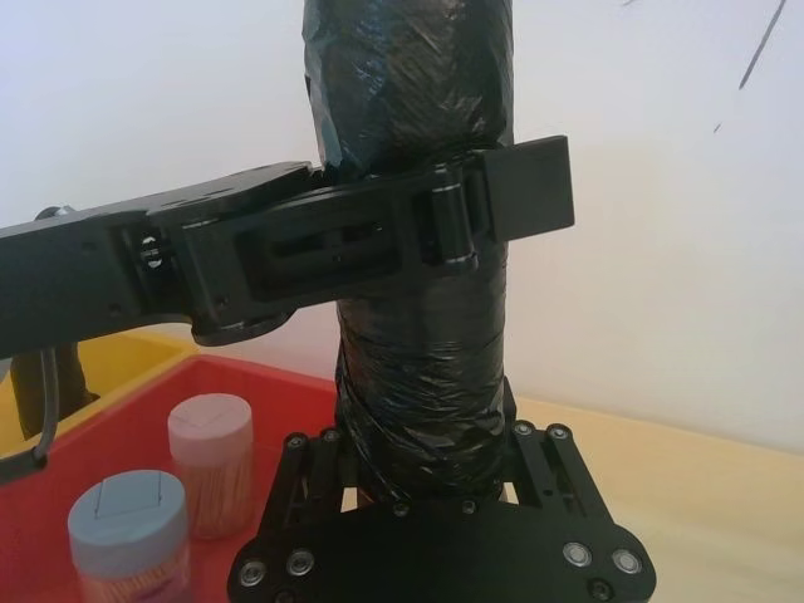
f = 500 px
What's the real length of the pink-lidded jar at (210, 430), longest dimension? I need it in m. Answer in JSON. -> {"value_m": 0.090}
distance from camera to the pink-lidded jar at (210, 430)? I need it in m. Answer in JSON. -> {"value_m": 0.293}
Give your best guess for how wide the pink-lidded jar at (210, 430) is. I need it in m. Answer in JSON. -> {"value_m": 0.045}
The yellow bin is how far from the camera? I need it in m. Answer in JSON. -> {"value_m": 0.430}
